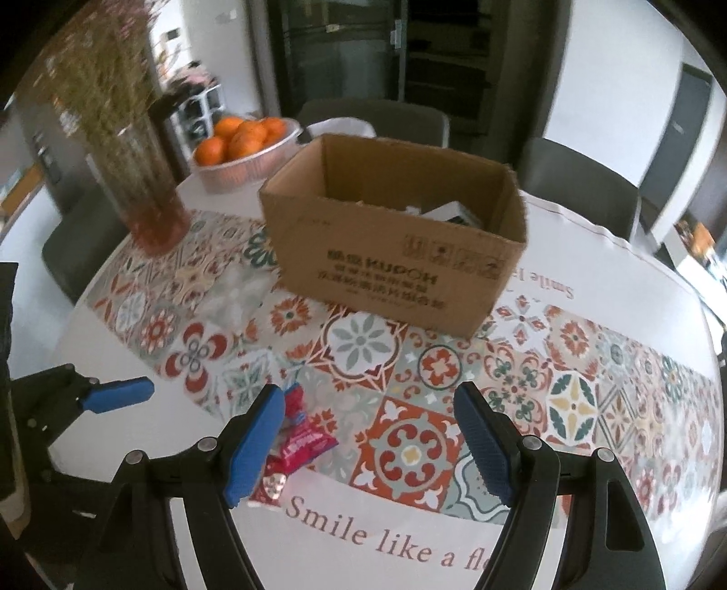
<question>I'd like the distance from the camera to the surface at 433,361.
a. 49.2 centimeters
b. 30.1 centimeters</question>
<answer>b</answer>
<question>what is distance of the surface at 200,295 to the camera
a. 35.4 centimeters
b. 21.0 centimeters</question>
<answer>a</answer>
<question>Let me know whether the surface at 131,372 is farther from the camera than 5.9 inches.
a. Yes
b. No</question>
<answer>a</answer>
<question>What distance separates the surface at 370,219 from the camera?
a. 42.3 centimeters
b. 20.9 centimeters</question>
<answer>b</answer>
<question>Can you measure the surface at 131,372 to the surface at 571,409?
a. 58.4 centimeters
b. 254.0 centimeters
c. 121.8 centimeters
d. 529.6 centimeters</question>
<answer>a</answer>
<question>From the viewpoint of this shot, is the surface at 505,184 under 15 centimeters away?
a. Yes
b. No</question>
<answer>b</answer>
